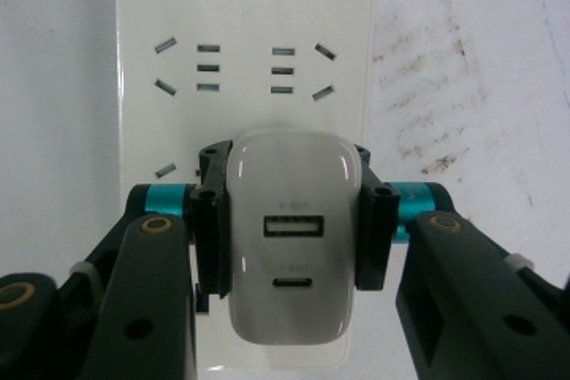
From this photo, how wide is the white charger located at (293,241)? approx. 0.032 meters
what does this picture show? a black and teal gripper holding a white usb charger over a white power strip.
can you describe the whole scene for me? a gripper with black fingers and shiny teal parts is holding a white charger that has a usb-a and a usb-c port. behind it is a white power strip with sets of slotted outlets. the strip lies on a pale surface with some brownish smudges on the right.
